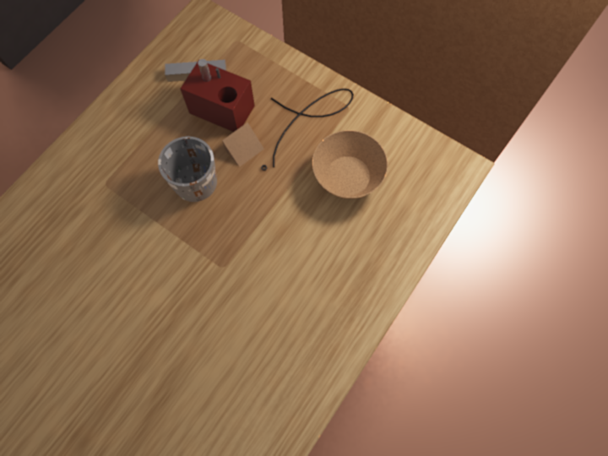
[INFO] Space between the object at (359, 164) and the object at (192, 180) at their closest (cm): 15.9 cm
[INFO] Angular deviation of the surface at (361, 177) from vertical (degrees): 90°
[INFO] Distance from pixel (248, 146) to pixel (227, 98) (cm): 9.1 cm
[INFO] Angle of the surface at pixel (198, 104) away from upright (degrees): 0°
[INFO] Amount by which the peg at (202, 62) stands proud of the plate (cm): 4.3 cm
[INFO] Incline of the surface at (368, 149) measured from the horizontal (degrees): 63°
